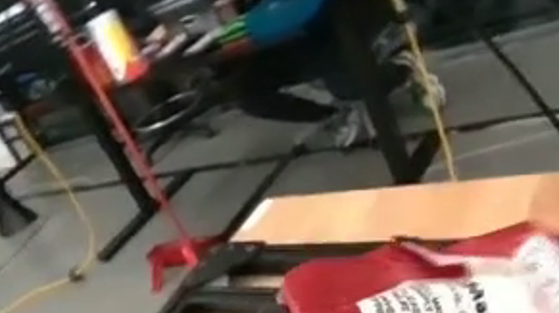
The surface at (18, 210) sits 366 cm from the camera.
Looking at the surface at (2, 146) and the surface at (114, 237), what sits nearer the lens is the surface at (114, 237).
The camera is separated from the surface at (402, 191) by 55 cm.
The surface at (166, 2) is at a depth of 206 cm.
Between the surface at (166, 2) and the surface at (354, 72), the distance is 65 cm.
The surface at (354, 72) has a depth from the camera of 206 cm.
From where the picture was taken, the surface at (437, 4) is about 278 cm away.
